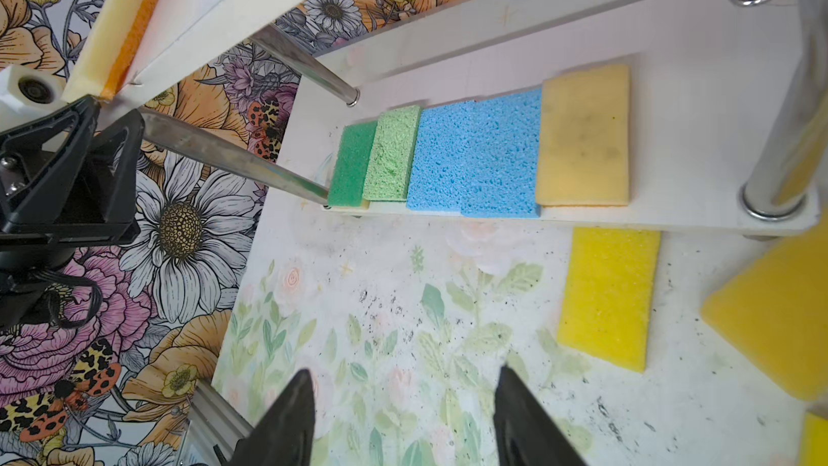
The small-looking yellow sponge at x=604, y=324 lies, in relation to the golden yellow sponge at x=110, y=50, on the right side of it in the image.
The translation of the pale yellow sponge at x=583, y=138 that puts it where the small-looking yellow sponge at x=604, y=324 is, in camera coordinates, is 2.7 cm to the right, 15.2 cm down and 1.7 cm forward.
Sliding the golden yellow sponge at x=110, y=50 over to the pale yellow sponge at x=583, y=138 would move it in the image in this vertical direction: down.
